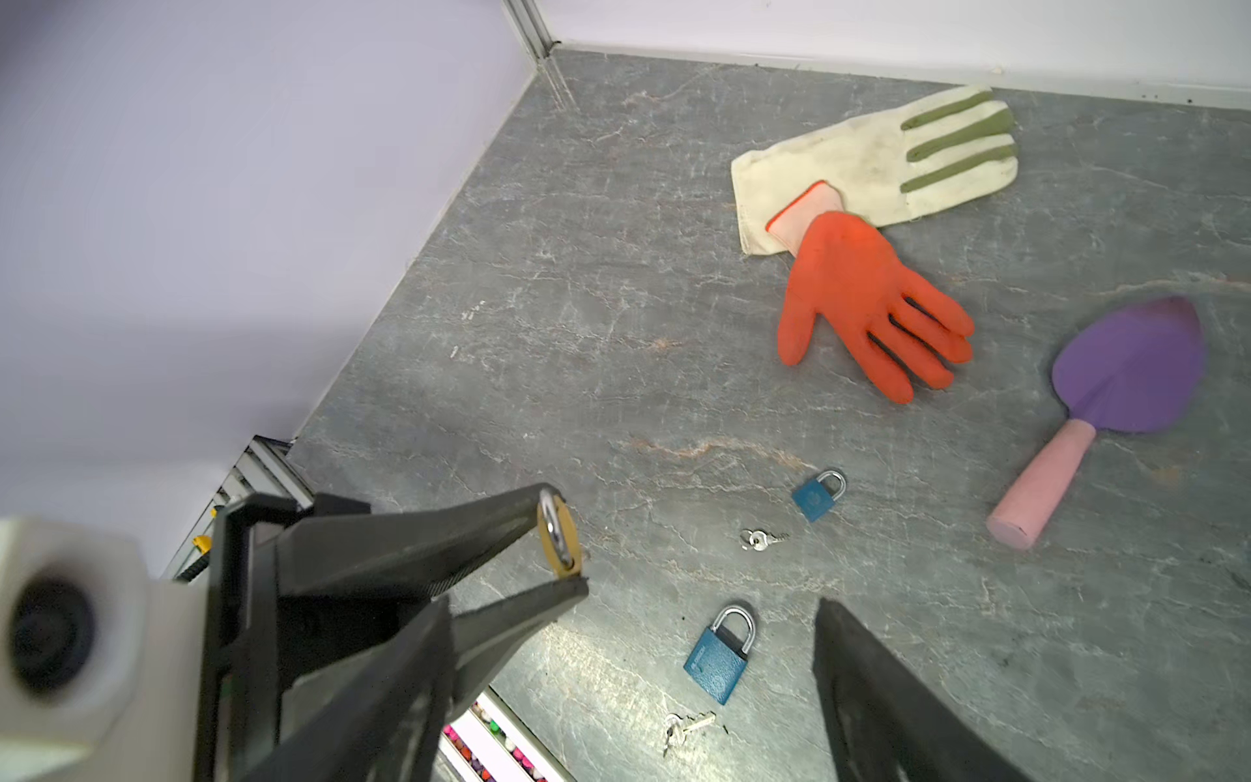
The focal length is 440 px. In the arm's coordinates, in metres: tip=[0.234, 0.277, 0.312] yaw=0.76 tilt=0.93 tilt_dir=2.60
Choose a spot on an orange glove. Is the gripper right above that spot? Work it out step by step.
Orange glove: at (861, 298)
Spot straight below the gripper: (752, 594)
Offset right in the picture: about 0.120 m
Offset up in the picture: about 0.221 m
Picture right, in the arm's axes = (cos(yaw), sin(yaw)) = (cos(0.76), sin(0.76)) = (0.725, 0.689)
Picture up, in the arm's axes = (-sin(yaw), cos(yaw)) = (-0.689, 0.725)
Move = offset right * picture right + offset up * picture up = 0.120 * (0.725, 0.689) + 0.221 * (-0.689, 0.725) = (-0.065, 0.243) m
Target = tip + move = (0.234, 0.277) + (-0.065, 0.243) = (0.169, 0.520) m
Length of the move = sqrt((-0.065)^2 + 0.243^2) = 0.252 m
Lined up (within 0.02 m)? 0.252 >= 0.02, so no
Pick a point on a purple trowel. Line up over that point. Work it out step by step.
Purple trowel: at (1124, 378)
Spot straight below the gripper: (752, 594)
Offset right in the picture: about 0.279 m
Offset up in the picture: about 0.132 m
Picture right, in the arm's axes = (cos(yaw), sin(yaw)) = (cos(0.76), sin(0.76)) = (0.725, 0.689)
Picture up, in the arm's axes = (-sin(yaw), cos(yaw)) = (-0.689, 0.725)
Move = offset right * picture right + offset up * picture up = 0.279 * (0.725, 0.689) + 0.132 * (-0.689, 0.725) = (0.111, 0.288) m
Target = tip + move = (0.234, 0.277) + (0.111, 0.288) = (0.345, 0.565) m
Length of the move = sqrt(0.111^2 + 0.288^2) = 0.309 m
Lined up before moving (within 0.02 m)? 0.309 >= 0.02, so no
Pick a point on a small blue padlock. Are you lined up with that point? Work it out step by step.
Small blue padlock: at (818, 496)
Spot straight below the gripper: (752, 594)
Offset right in the picture: about 0.061 m
Offset up in the picture: about 0.068 m
Picture right, in the arm's axes = (cos(yaw), sin(yaw)) = (cos(0.76), sin(0.76)) = (0.725, 0.689)
Picture up, in the arm's axes = (-sin(yaw), cos(yaw)) = (-0.689, 0.725)
Move = offset right * picture right + offset up * picture up = 0.061 * (0.725, 0.689) + 0.068 * (-0.689, 0.725) = (-0.003, 0.091) m
Target = tip + move = (0.234, 0.277) + (-0.003, 0.091) = (0.231, 0.368) m
Length of the move = sqrt((-0.003)^2 + 0.091^2) = 0.091 m
Lined up (within 0.02 m)? 0.091 >= 0.02, so no
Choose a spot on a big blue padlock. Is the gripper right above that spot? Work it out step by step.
Big blue padlock: at (720, 660)
Spot straight below the gripper: (752, 594)
Offset right in the picture: about -0.027 m
Offset up in the picture: about -0.042 m
Picture right, in the arm's axes = (cos(yaw), sin(yaw)) = (cos(0.76), sin(0.76)) = (0.725, 0.689)
Picture up, in the arm's axes = (-sin(yaw), cos(yaw)) = (-0.689, 0.725)
Move = offset right * picture right + offset up * picture up = -0.027 * (0.725, 0.689) + (-0.042) * (-0.689, 0.725) = (0.009, -0.049) m
Target = tip + move = (0.234, 0.277) + (0.009, -0.049) = (0.243, 0.228) m
Length of the move = sqrt(0.009^2 + (-0.049)^2) = 0.050 m
Lined up (within 0.02 m)? 0.050 >= 0.02, so no
